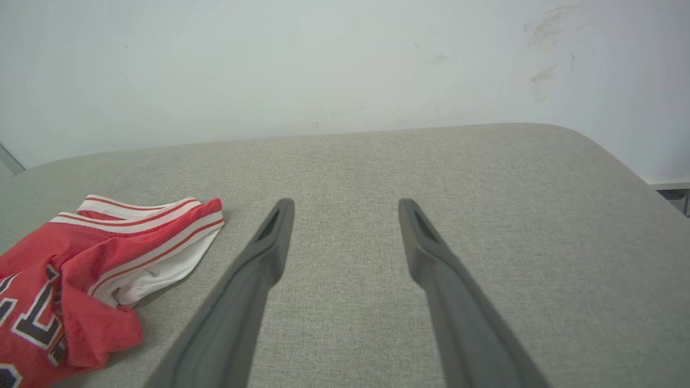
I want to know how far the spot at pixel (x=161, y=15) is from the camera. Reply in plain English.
Maybe 49.1 cm.
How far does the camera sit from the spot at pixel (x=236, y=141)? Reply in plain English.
47.7 cm from the camera.
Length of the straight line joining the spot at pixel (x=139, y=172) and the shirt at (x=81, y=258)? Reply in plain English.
Around 26.5 cm.
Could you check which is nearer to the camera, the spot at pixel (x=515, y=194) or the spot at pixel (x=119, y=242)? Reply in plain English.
The spot at pixel (x=119, y=242) is nearer.
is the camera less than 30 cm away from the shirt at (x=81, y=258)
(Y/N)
Y.
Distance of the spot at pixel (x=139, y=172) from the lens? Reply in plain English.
Looks like 41.3 cm.
